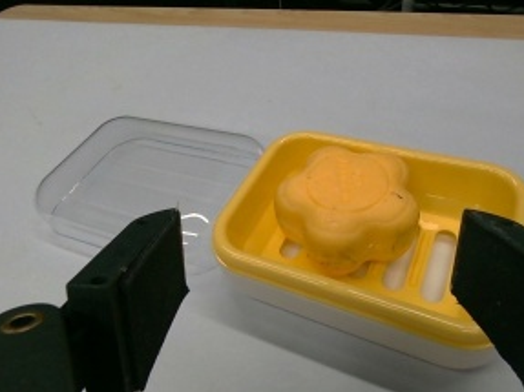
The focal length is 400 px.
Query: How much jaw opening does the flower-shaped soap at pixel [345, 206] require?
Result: 61 mm
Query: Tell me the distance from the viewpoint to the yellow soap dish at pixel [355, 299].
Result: 151 mm
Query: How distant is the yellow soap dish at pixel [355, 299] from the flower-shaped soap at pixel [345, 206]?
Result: 39 mm
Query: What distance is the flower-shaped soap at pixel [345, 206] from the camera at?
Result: 167 mm
